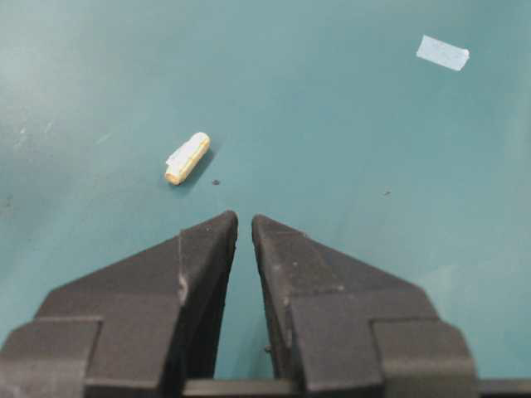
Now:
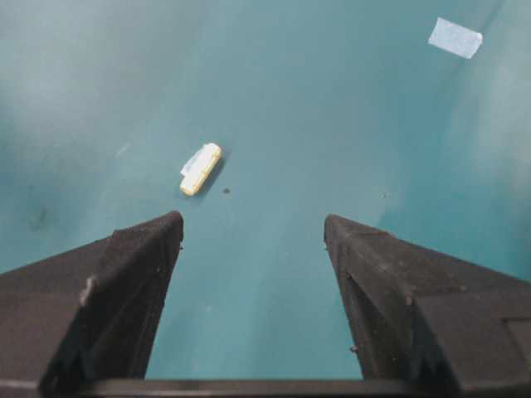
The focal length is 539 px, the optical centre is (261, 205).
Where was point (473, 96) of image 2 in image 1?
[467, 103]
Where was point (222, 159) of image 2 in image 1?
[212, 151]
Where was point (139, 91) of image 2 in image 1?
[124, 87]
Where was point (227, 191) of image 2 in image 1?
[217, 182]
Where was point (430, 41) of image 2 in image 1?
[418, 55]
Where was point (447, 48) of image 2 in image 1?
[436, 61]
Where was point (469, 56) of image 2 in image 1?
[457, 69]
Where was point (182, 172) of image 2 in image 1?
[167, 162]
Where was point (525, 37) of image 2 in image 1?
[510, 55]
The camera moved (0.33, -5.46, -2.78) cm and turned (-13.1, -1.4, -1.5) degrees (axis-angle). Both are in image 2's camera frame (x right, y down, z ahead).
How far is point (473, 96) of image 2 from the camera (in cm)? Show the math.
In image 1: (467, 103)
Lens distortion: small
Without the rotation = (467, 103) rotated by (13.1, 1.4, 1.5) degrees = (503, -28)
Disparity in y = -28 - 96 = -124 px
Pixels from centre = -28 - 205 = -233 px
Depth = (focal length * move down - pixels from centre * move ahead) / disparity = (539 * (-5.46) - (-233) * (-2.78)) / (-124) = (-2942.94 - 647.74) / (-124) = -3590.68 / (-124) = 29.0 cm
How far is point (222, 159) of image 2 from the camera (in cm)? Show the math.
In image 1: (212, 151)
Lens distortion: small
Without the rotation = (212, 151) rotated by (13.1, 1.4, 1.5) degrees = (226, 20)
Disparity in y = 20 - 159 = -139 px
Pixels from centre = 20 - 205 = -185 px
Depth = (focal length * move down - pixels from centre * move ahead) / disparity = (539 * (-5.46) - (-185) * (-2.78)) / (-139) = (-2942.94 - 514.3) / (-139) = -3457.24 / (-139) = 24.9 cm
